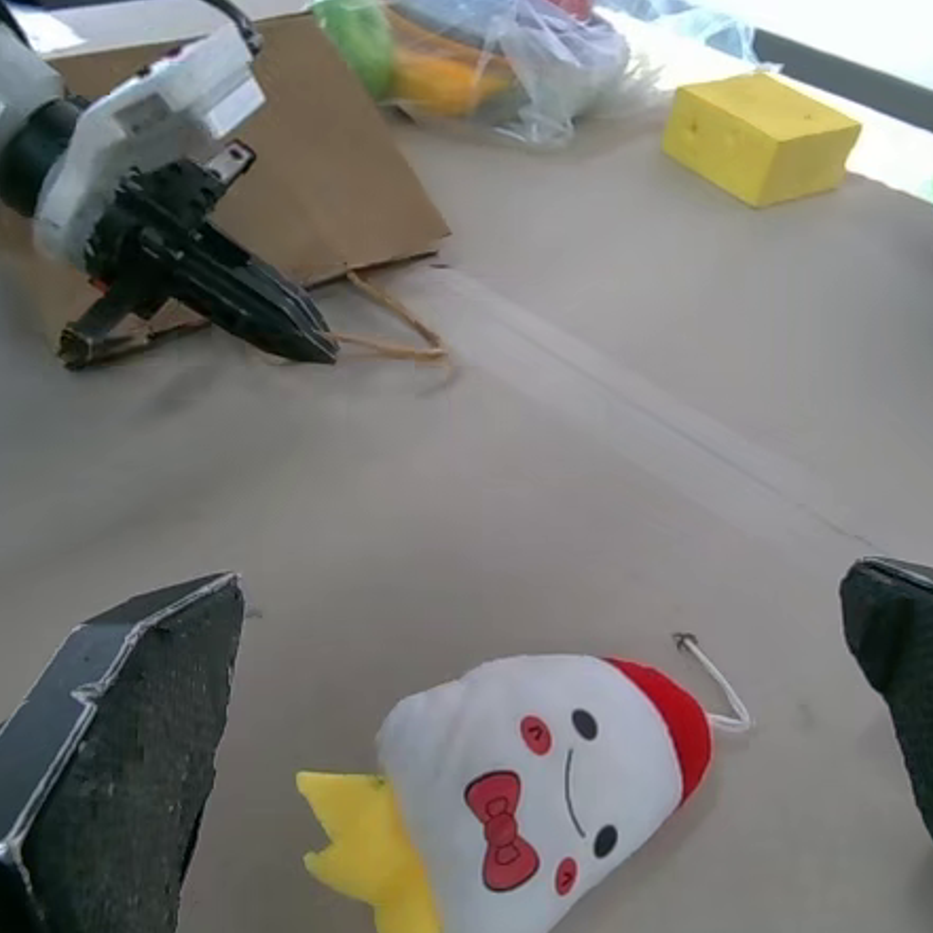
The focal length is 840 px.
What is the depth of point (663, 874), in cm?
24.4
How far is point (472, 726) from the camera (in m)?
0.21
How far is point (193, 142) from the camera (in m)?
0.31
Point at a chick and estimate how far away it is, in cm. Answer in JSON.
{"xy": [536, 830], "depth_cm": 20.4}
